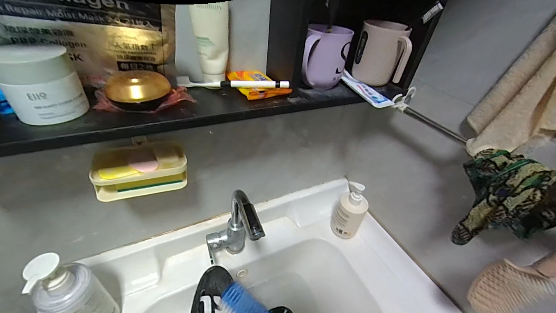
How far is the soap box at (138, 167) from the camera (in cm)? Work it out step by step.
Edges: (89, 178), (187, 161)
Physical size ≈ 17.0 cm
Apparent size = √((187 - 89)² + (178 - 161)²) = 99 px
Focal length ≈ 240 px
Depth = focal length × physical size / apparent size = 240 × 17.0 / 99 = 41.2 cm
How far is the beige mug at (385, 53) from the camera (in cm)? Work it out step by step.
Edges: (391, 21), (374, 86)
Physical size ≈ 12.7 cm
Apparent size = √((391 - 374)² + (86 - 21)²) = 67 px
Depth = focal length × physical size / apparent size = 240 × 12.7 / 67 = 45.5 cm
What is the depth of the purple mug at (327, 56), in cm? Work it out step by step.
Edges: (335, 25), (323, 89)
Physical size ≈ 11.0 cm
Apparent size = √((335 - 323)² + (89 - 25)²) = 65 px
Depth = focal length × physical size / apparent size = 240 × 11.0 / 65 = 40.6 cm
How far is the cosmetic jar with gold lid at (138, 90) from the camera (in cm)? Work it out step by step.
Edges: (103, 89), (171, 89)
Physical size ≈ 9.2 cm
Apparent size = 171 - 103 = 68 px
Depth = focal length × physical size / apparent size = 240 × 9.2 / 68 = 32.5 cm
